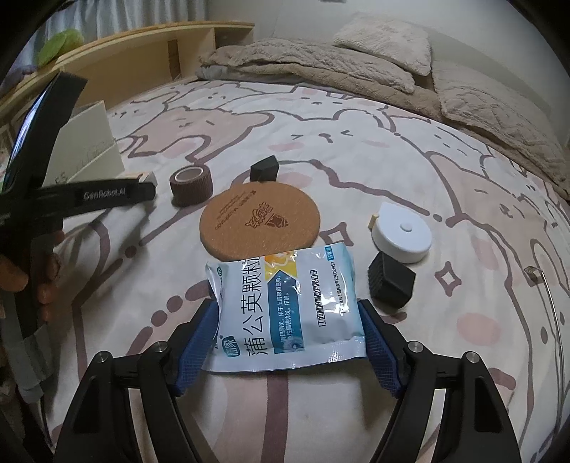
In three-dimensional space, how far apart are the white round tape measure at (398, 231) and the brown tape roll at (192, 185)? 178 mm.
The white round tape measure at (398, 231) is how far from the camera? 154 mm.
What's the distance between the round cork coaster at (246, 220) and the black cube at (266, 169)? 64 mm.
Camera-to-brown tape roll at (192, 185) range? 181 mm.
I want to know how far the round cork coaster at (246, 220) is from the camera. 167 mm.
